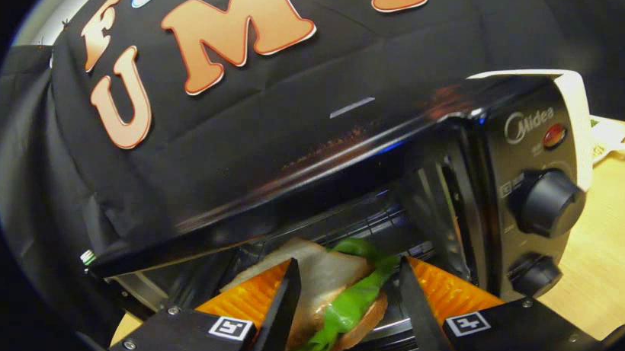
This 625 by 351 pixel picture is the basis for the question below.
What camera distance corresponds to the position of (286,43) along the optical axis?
0.471 meters

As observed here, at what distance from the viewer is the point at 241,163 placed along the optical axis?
0.580 m

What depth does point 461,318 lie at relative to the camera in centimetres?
6.3

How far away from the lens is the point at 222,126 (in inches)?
21.71

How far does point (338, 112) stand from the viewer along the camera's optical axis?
52.3cm

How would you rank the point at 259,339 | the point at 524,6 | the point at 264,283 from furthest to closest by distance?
1. the point at 524,6
2. the point at 264,283
3. the point at 259,339

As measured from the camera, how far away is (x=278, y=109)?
20.80 inches

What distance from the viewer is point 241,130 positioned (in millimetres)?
551

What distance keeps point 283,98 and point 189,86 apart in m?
0.244

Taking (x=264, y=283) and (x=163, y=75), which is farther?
(x=163, y=75)

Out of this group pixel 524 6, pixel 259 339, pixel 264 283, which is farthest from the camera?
pixel 524 6

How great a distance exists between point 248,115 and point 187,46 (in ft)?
0.889

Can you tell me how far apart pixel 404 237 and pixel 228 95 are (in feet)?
1.611

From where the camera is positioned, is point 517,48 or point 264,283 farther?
point 517,48

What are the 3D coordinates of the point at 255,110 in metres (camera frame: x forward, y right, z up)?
(0.533, -0.130, 0.163)

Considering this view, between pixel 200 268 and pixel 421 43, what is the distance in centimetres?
62.2

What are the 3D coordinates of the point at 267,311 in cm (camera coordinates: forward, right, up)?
(9.2, -2.2, -6.7)

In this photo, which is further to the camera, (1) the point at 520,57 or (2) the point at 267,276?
(1) the point at 520,57

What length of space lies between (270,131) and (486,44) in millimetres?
599

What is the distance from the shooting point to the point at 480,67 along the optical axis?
0.455 m

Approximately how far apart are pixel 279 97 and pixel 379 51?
0.820ft

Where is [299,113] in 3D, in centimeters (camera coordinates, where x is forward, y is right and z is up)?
(52.8, -3.0, 15.5)

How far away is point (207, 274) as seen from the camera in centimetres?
23.1
